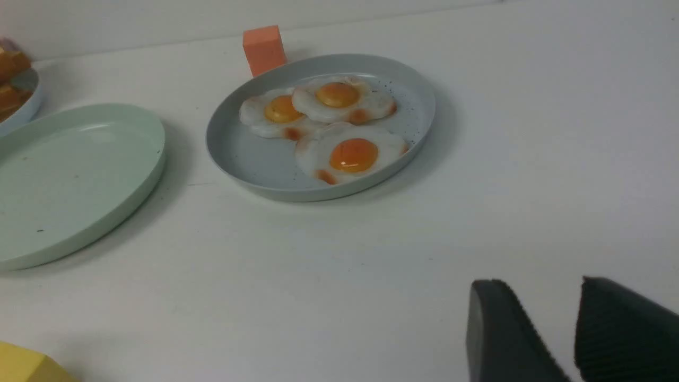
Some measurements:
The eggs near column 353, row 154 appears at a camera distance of 358 mm.
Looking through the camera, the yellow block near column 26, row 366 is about 236 mm away.
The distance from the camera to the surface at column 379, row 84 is 437 mm.
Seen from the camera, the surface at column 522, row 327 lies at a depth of 91 mm.
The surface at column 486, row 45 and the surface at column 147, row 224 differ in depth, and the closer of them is the surface at column 147, row 224.
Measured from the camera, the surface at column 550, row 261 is 280 mm away.
